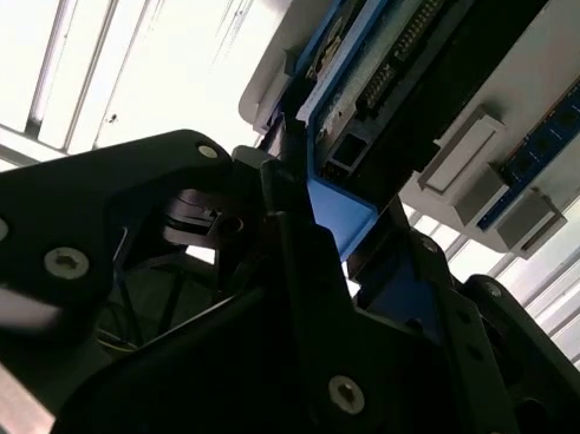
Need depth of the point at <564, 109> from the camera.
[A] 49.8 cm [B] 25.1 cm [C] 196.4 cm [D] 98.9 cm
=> [B] 25.1 cm
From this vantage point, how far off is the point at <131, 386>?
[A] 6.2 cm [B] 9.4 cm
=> [A] 6.2 cm
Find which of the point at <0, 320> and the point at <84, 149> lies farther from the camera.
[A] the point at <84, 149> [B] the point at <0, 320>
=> [A] the point at <84, 149>
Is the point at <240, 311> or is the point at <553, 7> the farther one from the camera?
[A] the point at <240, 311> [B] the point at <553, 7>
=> [B] the point at <553, 7>
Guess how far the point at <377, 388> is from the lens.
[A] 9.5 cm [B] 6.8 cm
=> [B] 6.8 cm
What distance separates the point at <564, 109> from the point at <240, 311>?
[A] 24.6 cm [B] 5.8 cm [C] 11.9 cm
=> [A] 24.6 cm
